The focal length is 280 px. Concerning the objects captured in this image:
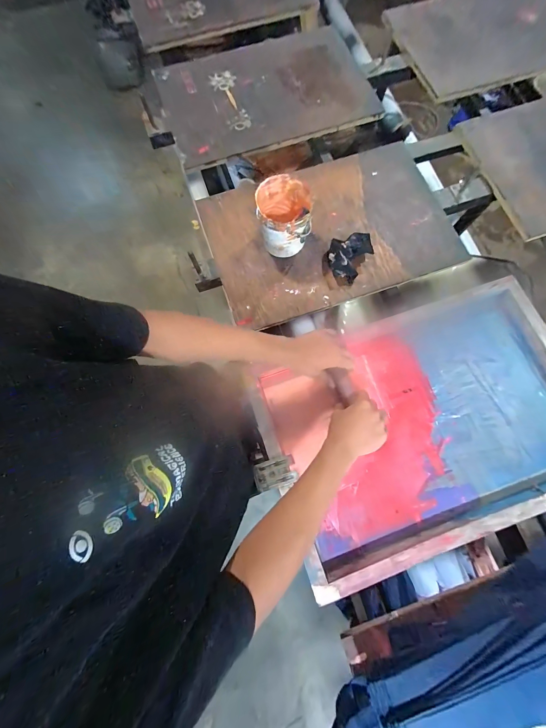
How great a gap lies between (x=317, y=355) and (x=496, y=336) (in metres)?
0.44

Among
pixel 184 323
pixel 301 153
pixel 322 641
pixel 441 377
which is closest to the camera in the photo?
pixel 184 323

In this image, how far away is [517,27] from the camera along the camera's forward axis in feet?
3.30

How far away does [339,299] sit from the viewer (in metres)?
0.66

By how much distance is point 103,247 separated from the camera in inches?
68.85

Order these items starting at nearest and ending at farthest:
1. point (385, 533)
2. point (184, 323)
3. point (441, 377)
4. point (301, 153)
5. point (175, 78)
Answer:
1. point (184, 323)
2. point (385, 533)
3. point (441, 377)
4. point (175, 78)
5. point (301, 153)

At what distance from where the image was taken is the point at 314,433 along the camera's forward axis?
1.869 ft

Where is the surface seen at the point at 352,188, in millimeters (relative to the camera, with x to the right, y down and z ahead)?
(216, -473, 745)

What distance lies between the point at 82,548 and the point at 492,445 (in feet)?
2.33

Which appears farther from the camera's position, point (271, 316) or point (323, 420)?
point (271, 316)

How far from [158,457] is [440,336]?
611mm

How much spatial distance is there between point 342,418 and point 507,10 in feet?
5.19

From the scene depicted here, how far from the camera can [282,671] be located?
1.45 meters

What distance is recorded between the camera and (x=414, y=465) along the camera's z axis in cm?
57.1

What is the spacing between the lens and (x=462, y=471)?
1.857 feet

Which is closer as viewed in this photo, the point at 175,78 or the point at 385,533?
the point at 385,533

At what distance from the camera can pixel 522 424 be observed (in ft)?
1.94

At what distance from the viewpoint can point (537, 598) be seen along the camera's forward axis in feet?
1.53

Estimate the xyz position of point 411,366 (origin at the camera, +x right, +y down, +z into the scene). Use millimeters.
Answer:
(310, 5, 617)

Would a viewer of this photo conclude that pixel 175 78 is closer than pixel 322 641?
Yes

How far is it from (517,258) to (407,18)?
1.40 metres

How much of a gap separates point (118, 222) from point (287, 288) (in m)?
1.63

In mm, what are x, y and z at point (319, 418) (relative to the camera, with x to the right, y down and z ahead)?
(96, 115, 577)
